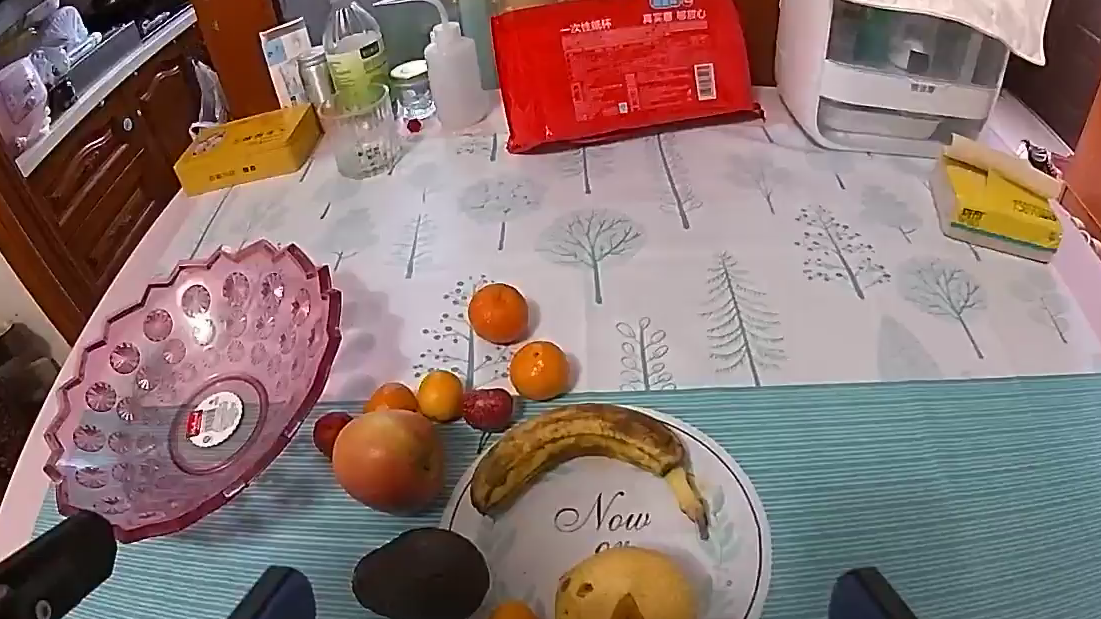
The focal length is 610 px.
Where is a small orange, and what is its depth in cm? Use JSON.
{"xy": [496, 311], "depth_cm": 43.9}
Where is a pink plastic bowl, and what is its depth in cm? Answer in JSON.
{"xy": [201, 378], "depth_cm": 45.7}
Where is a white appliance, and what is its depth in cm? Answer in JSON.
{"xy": [907, 8], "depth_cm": 43.4}
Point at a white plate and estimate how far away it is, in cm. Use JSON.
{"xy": [590, 505], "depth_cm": 37.9}
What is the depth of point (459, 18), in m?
0.692
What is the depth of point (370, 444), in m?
0.342
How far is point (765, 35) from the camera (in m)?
0.664
